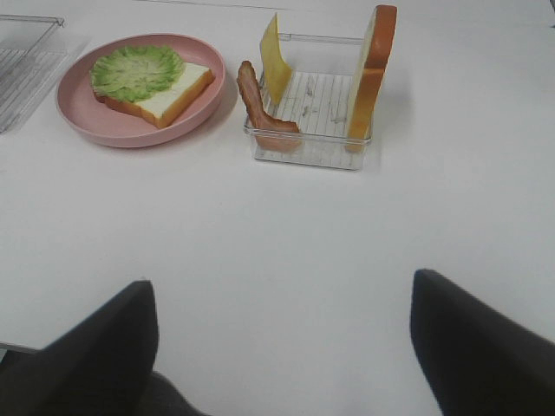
Straight-line range from the fingertips to the bread at (365, 86): 33.7 centimetres.
